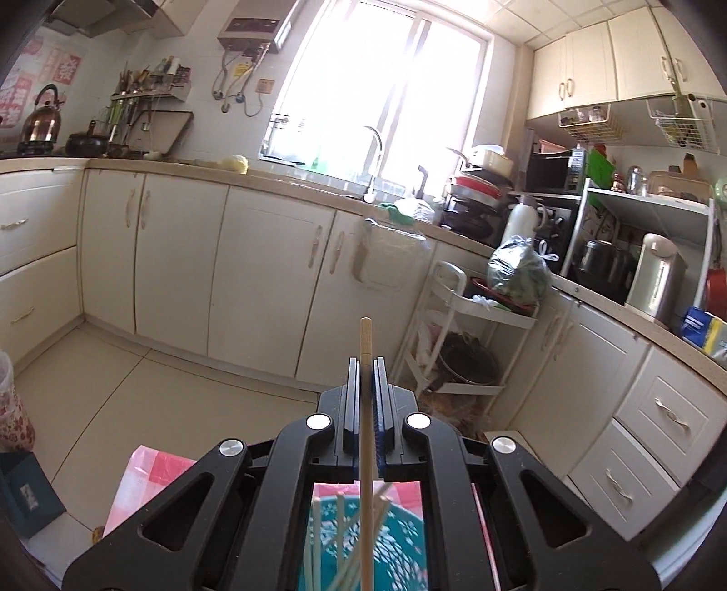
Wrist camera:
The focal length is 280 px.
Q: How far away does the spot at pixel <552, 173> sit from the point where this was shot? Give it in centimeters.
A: 110.2
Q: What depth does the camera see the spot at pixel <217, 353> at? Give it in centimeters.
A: 99.4
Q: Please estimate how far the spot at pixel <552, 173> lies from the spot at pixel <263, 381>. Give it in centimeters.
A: 171.8
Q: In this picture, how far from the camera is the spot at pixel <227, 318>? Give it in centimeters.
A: 94.7
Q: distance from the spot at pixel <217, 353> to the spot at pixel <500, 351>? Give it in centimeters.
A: 111.7
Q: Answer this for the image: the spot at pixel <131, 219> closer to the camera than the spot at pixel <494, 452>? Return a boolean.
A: false
